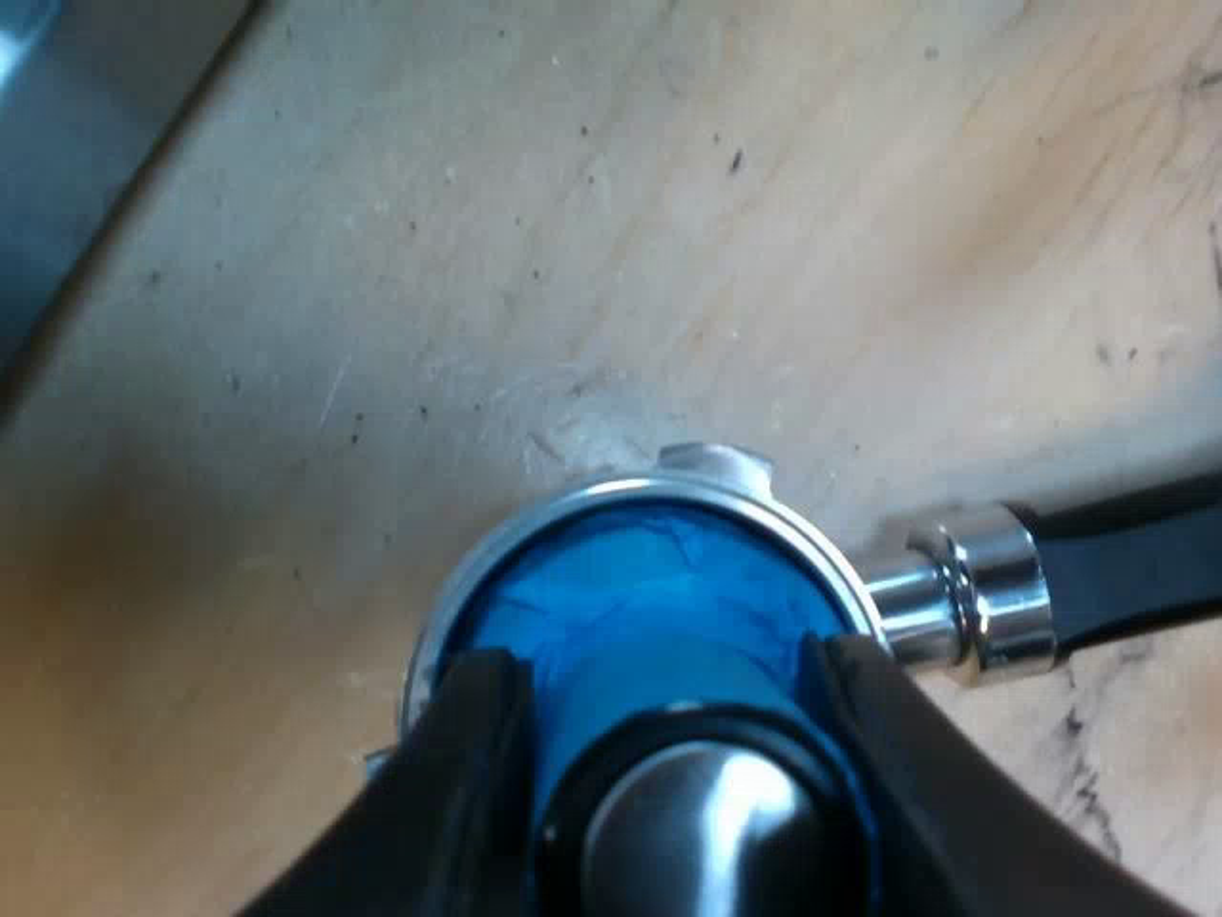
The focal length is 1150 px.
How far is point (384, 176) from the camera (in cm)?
15.3
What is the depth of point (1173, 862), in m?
0.18
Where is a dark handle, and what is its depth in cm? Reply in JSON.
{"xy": [1131, 562], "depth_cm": 14.7}
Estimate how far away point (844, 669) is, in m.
0.11
